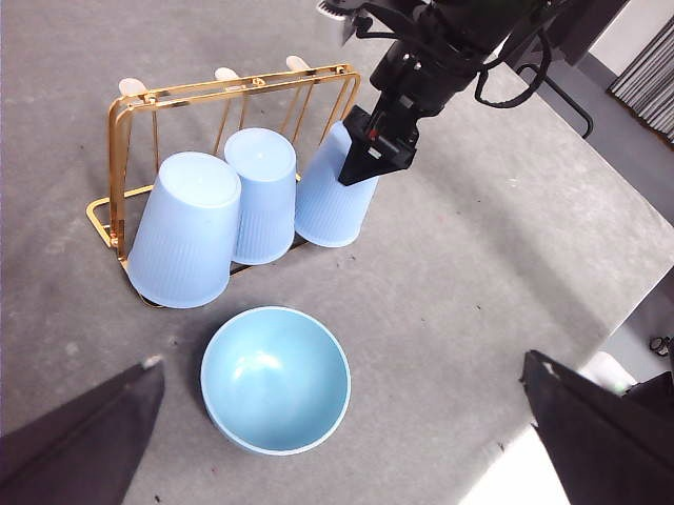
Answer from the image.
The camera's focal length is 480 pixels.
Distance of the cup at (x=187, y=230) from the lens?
33.9 centimeters

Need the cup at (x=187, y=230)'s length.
12.8 centimeters

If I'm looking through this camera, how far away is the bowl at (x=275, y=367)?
42.8 centimeters

